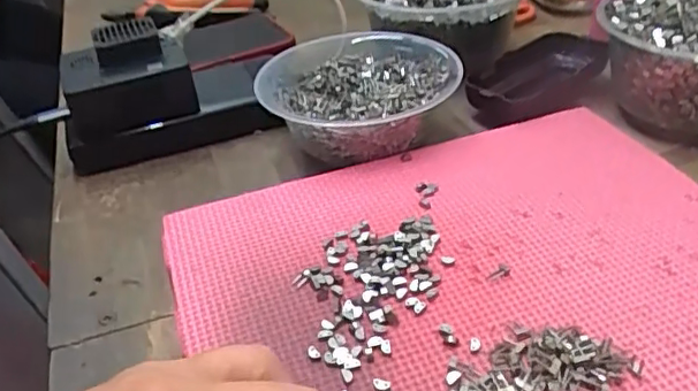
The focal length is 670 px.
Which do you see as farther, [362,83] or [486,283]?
[362,83]

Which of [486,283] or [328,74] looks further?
[328,74]

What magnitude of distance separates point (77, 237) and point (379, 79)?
0.685 ft

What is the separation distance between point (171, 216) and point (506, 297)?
0.181 metres

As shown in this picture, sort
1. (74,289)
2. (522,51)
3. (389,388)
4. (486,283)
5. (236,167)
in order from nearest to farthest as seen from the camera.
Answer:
(389,388)
(486,283)
(74,289)
(236,167)
(522,51)

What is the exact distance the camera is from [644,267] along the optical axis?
302mm

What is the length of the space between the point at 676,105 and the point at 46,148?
2.382ft

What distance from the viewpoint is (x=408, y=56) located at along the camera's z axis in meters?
0.447

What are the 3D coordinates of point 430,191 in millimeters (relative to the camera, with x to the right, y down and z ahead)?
(43, -2, 357)

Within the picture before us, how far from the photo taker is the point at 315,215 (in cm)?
35.3

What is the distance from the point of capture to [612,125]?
42.3cm

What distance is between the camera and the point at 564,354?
0.255 metres

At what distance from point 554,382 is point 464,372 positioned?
0.033m

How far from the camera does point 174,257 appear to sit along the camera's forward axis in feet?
1.098

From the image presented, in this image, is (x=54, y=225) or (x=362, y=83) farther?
(x=362, y=83)

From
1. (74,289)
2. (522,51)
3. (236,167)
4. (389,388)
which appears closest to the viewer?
(389,388)

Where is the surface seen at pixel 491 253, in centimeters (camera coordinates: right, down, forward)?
(6.7, 2.7, 31.4)

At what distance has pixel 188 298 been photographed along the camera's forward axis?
310 mm

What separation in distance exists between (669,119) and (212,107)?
0.287 meters

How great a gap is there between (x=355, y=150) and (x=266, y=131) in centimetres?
8.7

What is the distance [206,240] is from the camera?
1.120ft

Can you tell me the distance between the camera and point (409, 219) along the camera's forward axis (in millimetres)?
332

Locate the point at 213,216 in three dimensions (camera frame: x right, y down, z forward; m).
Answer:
(-0.072, 0.011, 0.355)
